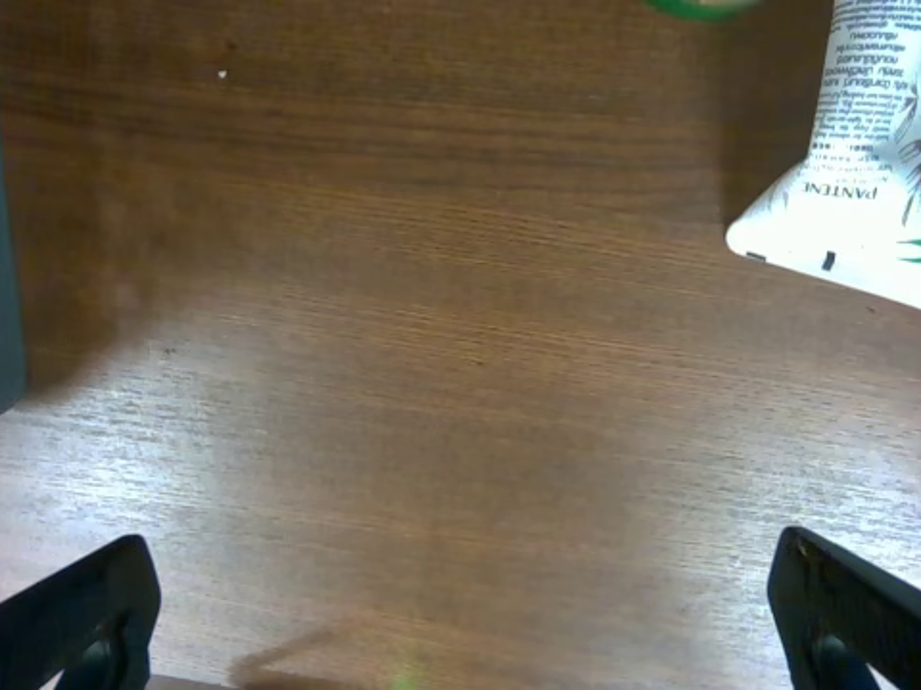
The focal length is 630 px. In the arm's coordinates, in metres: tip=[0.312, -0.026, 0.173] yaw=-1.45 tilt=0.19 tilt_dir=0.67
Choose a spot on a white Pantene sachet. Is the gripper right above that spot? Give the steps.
White Pantene sachet: at (847, 221)
Spot straight below the gripper: (508, 302)
Error right in the image ≈ 0.113 m
Error up in the image ≈ 0.042 m
Image right, in the arm's axes = (cos(yaw), sin(yaw)) = (cos(-1.45), sin(-1.45)) = (0.121, -0.993)
Image up, in the arm's axes = (-sin(yaw), cos(yaw)) = (0.993, 0.121)
Move = error right × image right + error up × image up = 0.113 × (0.121, -0.993) + 0.042 × (0.993, 0.121) = (0.055, -0.107) m
Goal = tip + move = (0.312, -0.026) + (0.055, -0.107) = (0.367, -0.133) m
Distance to move = √(0.055² + (-0.107)²) = 0.120 m
Lined up (within 0.02 m)? 0.120 ≥ 0.02, so no
